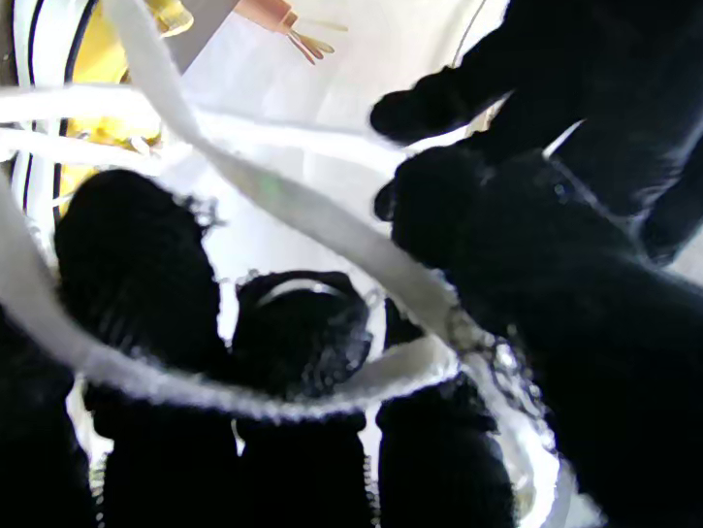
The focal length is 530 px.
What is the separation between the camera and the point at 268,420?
87 mm

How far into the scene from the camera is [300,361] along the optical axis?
0.082 m

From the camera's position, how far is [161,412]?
0.261 ft

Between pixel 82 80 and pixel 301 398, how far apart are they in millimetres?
207

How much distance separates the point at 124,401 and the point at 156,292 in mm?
20

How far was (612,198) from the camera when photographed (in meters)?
0.153

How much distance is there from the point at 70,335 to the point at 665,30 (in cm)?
15.7

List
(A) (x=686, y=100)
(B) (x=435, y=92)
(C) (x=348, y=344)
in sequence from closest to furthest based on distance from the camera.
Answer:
(C) (x=348, y=344), (A) (x=686, y=100), (B) (x=435, y=92)

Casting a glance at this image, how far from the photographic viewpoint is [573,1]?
0.559 feet

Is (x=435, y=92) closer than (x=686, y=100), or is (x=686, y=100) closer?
(x=686, y=100)

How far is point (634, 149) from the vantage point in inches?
5.92

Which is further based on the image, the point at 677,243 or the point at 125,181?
the point at 677,243

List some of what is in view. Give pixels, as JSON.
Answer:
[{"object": "lace", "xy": [22, 282]}]

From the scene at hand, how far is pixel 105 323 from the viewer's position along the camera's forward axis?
0.071 metres

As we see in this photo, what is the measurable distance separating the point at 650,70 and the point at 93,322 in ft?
0.488

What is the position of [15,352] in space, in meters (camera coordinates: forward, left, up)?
(0.072, 0.051, -0.014)

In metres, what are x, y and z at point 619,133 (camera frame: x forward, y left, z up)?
(0.153, -0.067, 0.034)

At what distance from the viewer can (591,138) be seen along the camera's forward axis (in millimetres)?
157
